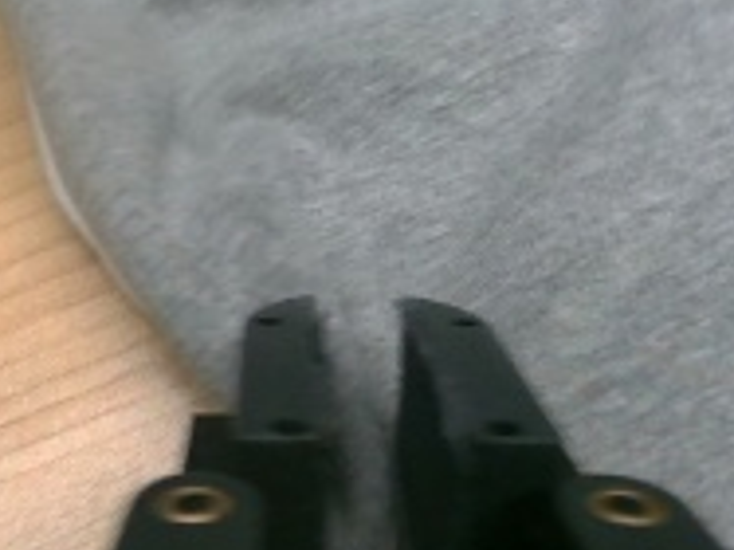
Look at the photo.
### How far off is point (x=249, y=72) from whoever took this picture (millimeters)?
The camera is 143 millimeters from point (x=249, y=72).

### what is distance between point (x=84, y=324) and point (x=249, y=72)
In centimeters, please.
I get 5.0 centimeters.

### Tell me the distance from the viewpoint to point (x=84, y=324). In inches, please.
About 4.9 inches from the camera.

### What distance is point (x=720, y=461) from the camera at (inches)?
Around 3.9 inches.

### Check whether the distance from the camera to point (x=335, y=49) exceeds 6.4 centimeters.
yep

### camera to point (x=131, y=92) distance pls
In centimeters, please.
13.5 centimeters.

